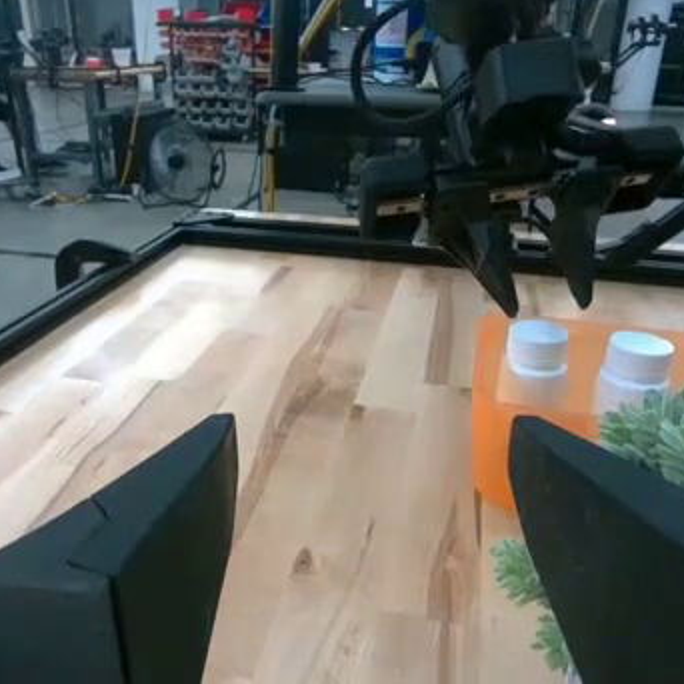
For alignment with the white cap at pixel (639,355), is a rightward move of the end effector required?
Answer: yes
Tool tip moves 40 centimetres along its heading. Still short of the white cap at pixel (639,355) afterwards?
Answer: no
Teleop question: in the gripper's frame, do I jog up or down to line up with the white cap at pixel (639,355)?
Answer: down
